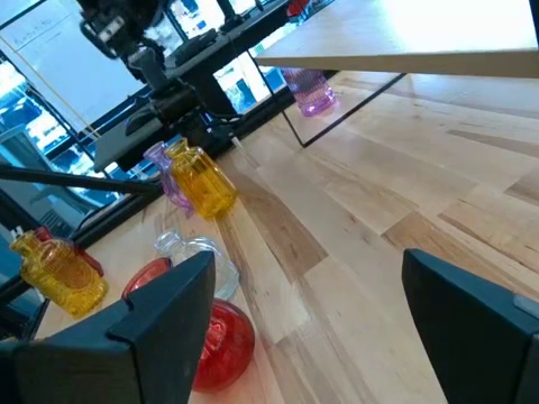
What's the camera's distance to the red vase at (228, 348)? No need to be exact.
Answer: 27 centimetres
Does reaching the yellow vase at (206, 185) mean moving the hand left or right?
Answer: left
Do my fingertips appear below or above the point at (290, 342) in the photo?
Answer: above
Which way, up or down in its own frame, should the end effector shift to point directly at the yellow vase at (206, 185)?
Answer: down
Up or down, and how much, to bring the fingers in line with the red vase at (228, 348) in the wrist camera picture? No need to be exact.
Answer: 14 centimetres down
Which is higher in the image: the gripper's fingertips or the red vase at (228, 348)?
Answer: the gripper's fingertips
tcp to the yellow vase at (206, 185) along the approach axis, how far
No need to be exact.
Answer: 39 centimetres
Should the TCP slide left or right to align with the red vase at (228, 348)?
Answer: left
